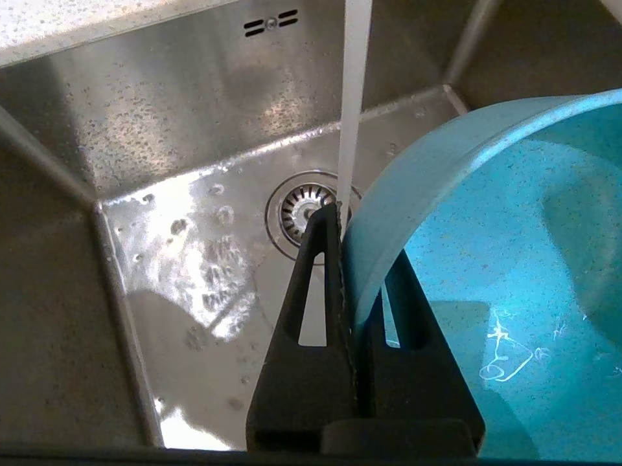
The nearer to the camera, of the point at (484, 371) and the point at (274, 235), is the point at (484, 371).
The Euclidean distance from the point at (560, 397) to the point at (423, 97) measures 45.7 cm.
Between the point at (100, 369) and the point at (526, 170), the lens is nearest to the point at (526, 170).
distance from the point at (483, 35) to the point at (526, 170) is roughly 39.8 cm
Out of the point at (560, 397) and the point at (483, 35), closest to the camera is the point at (560, 397).
